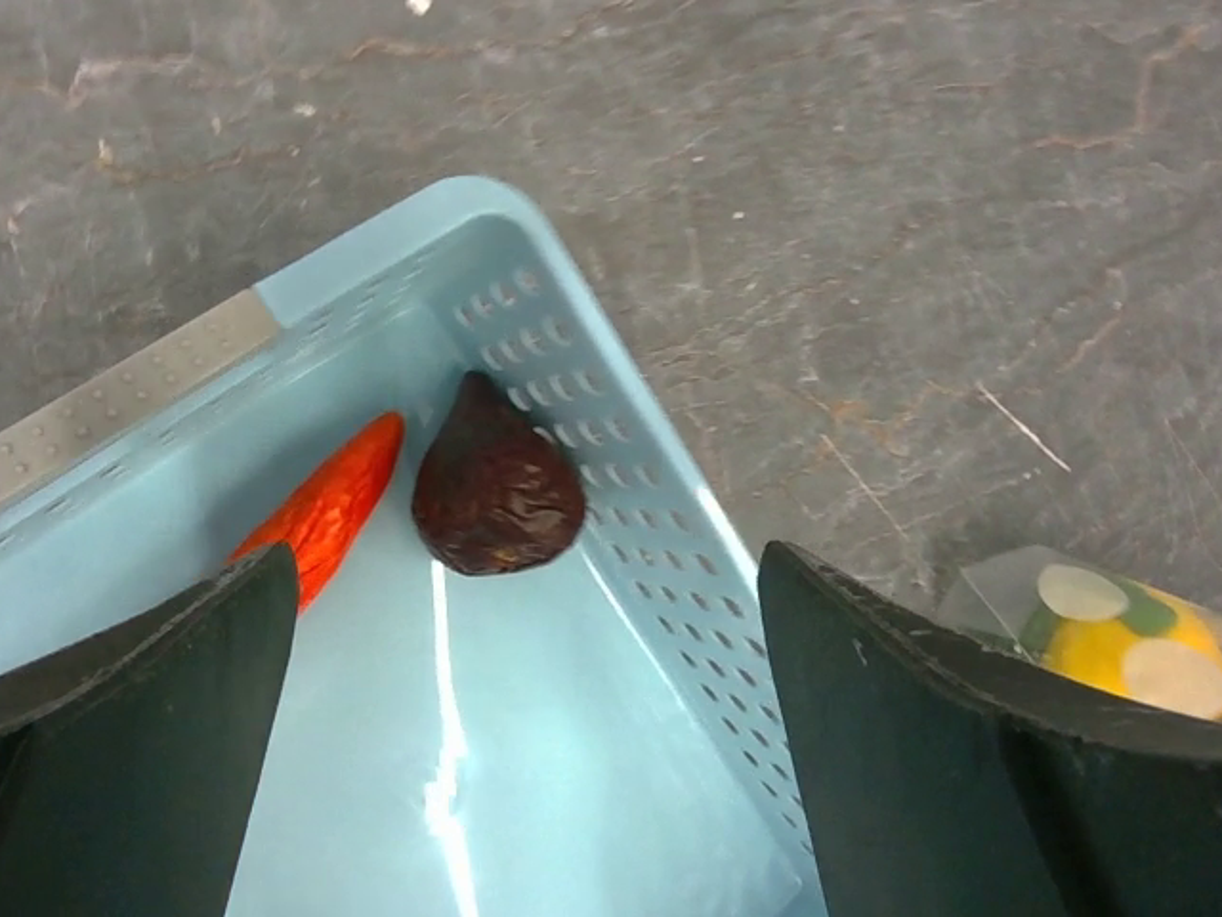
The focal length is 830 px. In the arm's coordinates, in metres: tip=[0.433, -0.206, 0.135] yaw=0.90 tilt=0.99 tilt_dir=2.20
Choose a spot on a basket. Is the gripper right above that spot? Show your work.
Basket: at (527, 759)
Going straight down, the gripper lands at: (391, 539)
Offset right in the image ~ 0.048 m
Offset up in the image ~ -0.075 m
Image right, in the arm's axes = (cos(yaw), sin(yaw)) = (cos(0.90), sin(0.90)) = (0.622, 0.783)
Image up, in the arm's axes = (-sin(yaw), cos(yaw)) = (-0.783, 0.622)
Move = offset right * image right + offset up * image up = 0.048 * (0.622, 0.783) + (-0.075) * (-0.783, 0.622) = (0.089, -0.009) m
Goal = tip + move = (0.433, -0.206) + (0.089, -0.009) = (0.522, -0.215) m
Distance to move = sqrt(0.089**2 + (-0.009)**2) = 0.089 m
Lined up (within 0.02 m)? 0.089 >= 0.02, so no
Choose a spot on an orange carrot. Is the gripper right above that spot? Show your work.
Orange carrot: at (319, 520)
Going straight down, the gripper lands at: (391, 539)
Offset right in the image ~ -0.024 m
Offset up in the image ~ 0.006 m
Image right, in the arm's axes = (cos(yaw), sin(yaw)) = (cos(0.90), sin(0.90)) = (0.622, 0.783)
Image up, in the arm's axes = (-sin(yaw), cos(yaw)) = (-0.783, 0.622)
Move = offset right * image right + offset up * image up = -0.024 * (0.622, 0.783) + 0.006 * (-0.783, 0.622) = (-0.020, -0.015) m
Goal = tip + move = (0.433, -0.206) + (-0.020, -0.015) = (0.413, -0.221) m
Distance to move = sqrt((-0.020)**2 + (-0.015)**2) = 0.025 m
Lined up (within 0.02 m)? 0.025 >= 0.02, so no
